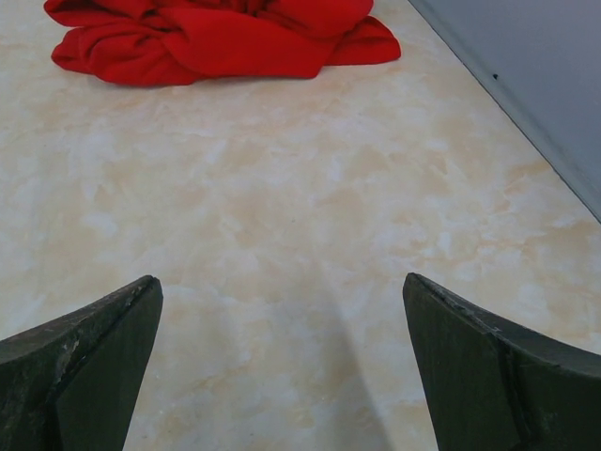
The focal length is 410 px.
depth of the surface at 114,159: 27.5cm
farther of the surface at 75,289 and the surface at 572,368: the surface at 75,289
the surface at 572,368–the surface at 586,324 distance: 18.5cm
